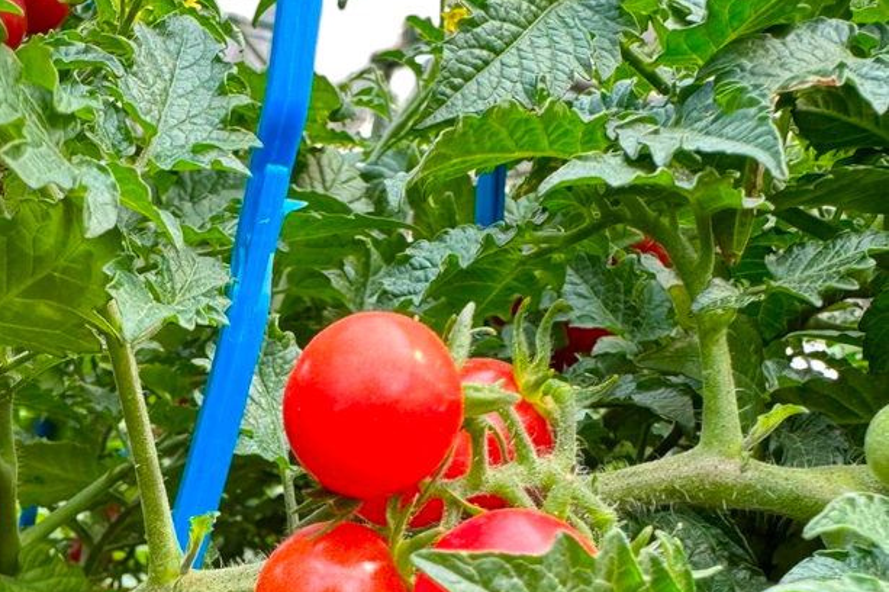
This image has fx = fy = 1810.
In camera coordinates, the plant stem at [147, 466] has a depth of two hundred eighty-eight millimetres.
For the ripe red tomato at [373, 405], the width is twenty-six millimetres.
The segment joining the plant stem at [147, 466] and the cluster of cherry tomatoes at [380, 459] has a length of fifty-five millimetres.
